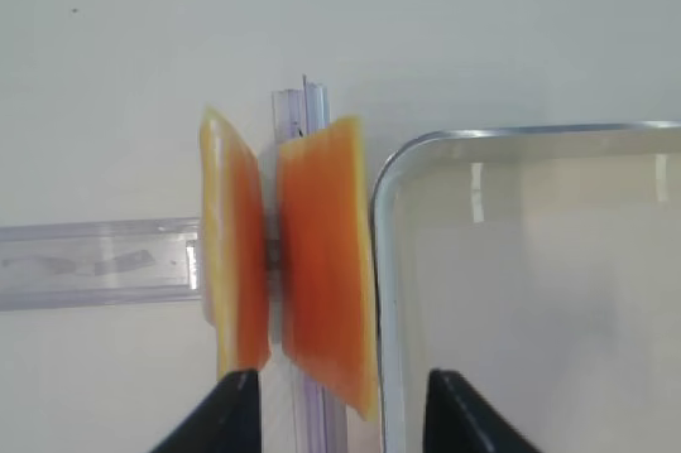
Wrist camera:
How far the fingers are from the slice at <327, 273>?
A) 0.079 metres B) 0.145 metres C) 0.043 metres
A
